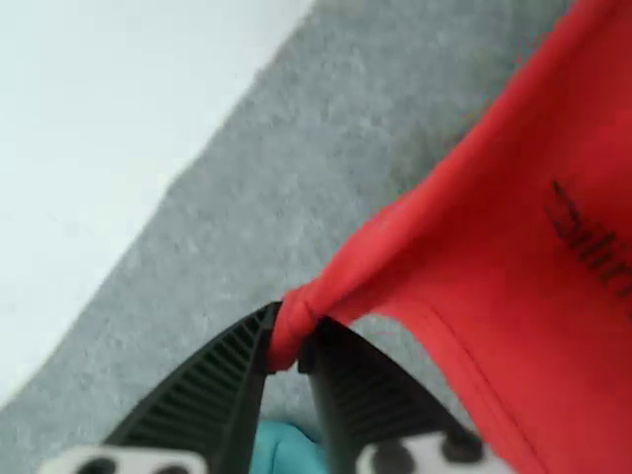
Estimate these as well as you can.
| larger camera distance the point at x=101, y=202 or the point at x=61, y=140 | the point at x=101, y=202 |
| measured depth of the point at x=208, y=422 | 8.5 centimetres |
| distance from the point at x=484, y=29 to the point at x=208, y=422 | 23.7 centimetres |
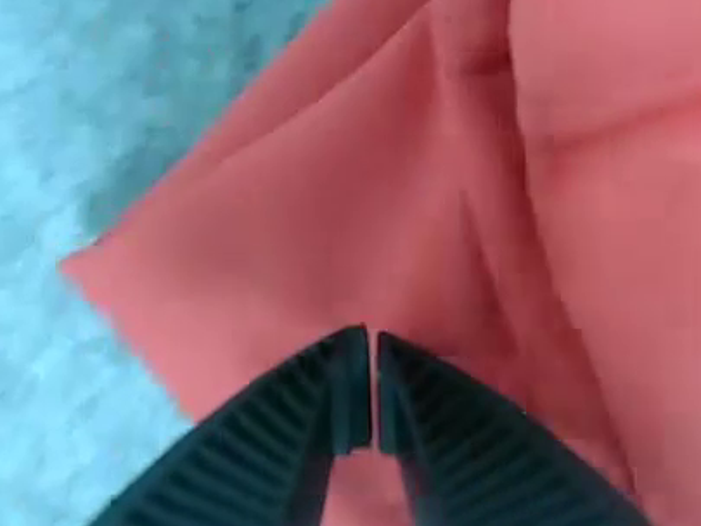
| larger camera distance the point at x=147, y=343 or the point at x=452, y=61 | the point at x=147, y=343 |
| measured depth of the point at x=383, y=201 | 13.2 centimetres |
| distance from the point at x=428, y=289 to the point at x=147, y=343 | 5.2 centimetres |
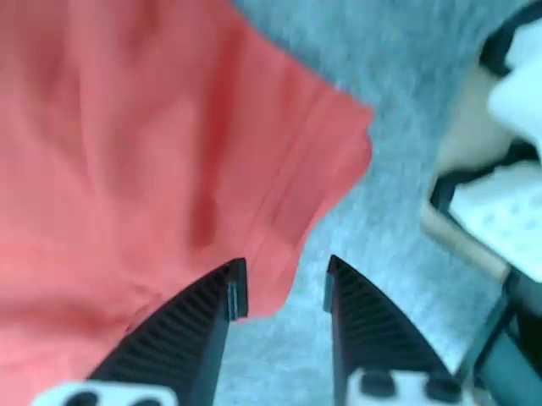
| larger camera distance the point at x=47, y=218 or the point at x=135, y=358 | the point at x=47, y=218 |
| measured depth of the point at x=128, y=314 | 16.7 centimetres |
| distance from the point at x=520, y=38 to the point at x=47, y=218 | 17.8 centimetres |
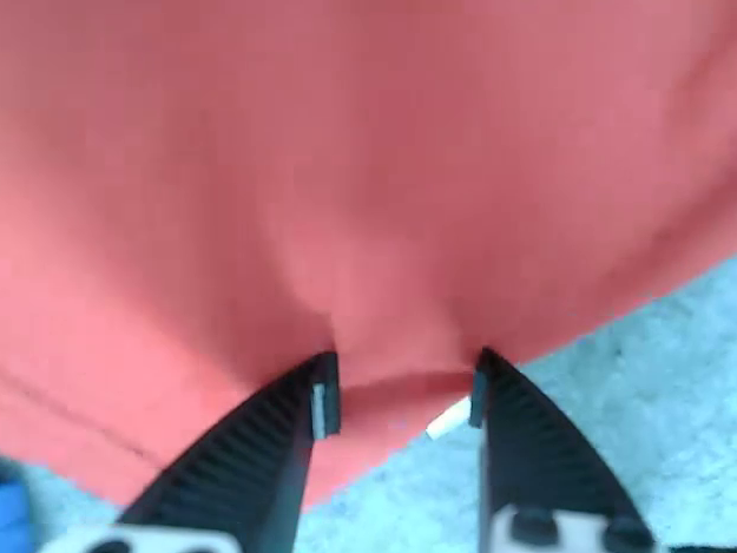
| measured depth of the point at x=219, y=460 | 9.3 centimetres |
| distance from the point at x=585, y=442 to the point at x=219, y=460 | 6.4 centimetres |
